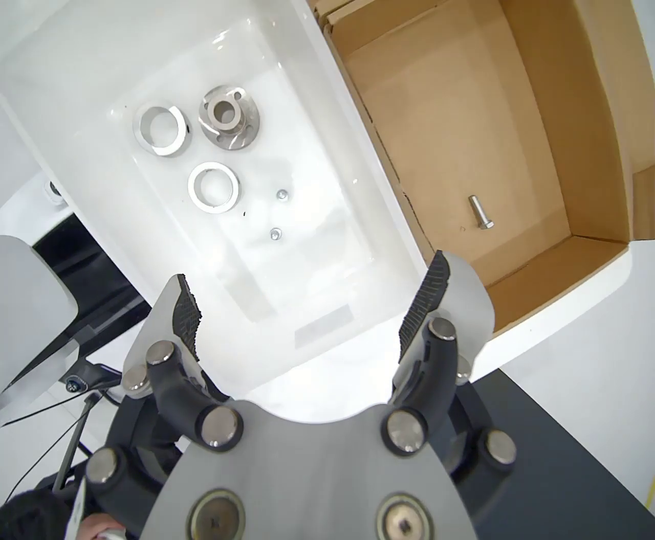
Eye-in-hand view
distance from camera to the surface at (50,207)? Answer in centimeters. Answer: 53.9cm
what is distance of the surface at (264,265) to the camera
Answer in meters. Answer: 0.279m
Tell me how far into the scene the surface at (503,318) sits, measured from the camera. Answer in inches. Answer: 10.0in
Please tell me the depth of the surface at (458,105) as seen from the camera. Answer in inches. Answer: 9.7in
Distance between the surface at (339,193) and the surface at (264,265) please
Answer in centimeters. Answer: 11.4cm
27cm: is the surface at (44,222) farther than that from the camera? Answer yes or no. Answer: yes
